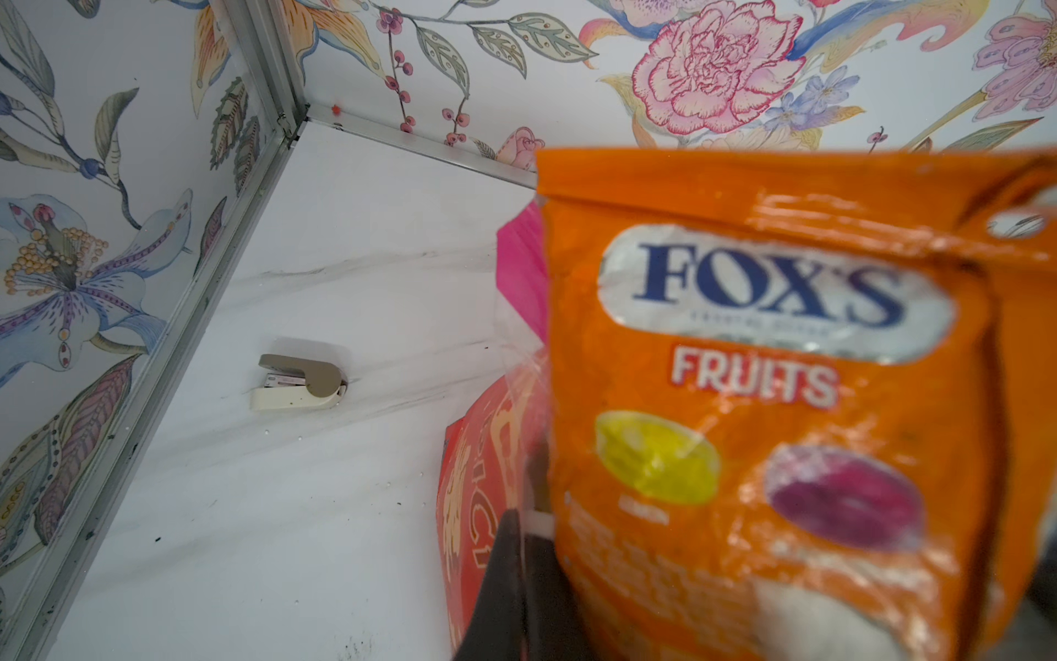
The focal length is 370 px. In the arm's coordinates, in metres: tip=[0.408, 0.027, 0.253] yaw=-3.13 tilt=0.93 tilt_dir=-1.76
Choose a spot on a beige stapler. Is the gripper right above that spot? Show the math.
Beige stapler: at (298, 383)
Where the gripper would land: (524, 532)
Error right in the image ≈ -0.126 m
Error up in the image ≈ 0.090 m
Image right, in the arm's axes = (cos(yaw), sin(yaw)) = (cos(-3.13), sin(-3.13)) = (-1.000, -0.012)
Image up, in the arm's axes = (-sin(yaw), cos(yaw)) = (0.012, -1.000)
Move = error right × image right + error up × image up = -0.126 × (-1.000, -0.012) + 0.090 × (0.012, -1.000) = (0.127, -0.088) m
New position = tip + move = (0.408, 0.027) + (0.127, -0.088) = (0.535, -0.061) m
Length of the move = √(0.127² + (-0.088)²) = 0.155 m
Lined up (within 0.02 m)? 0.155 ≥ 0.02, so no
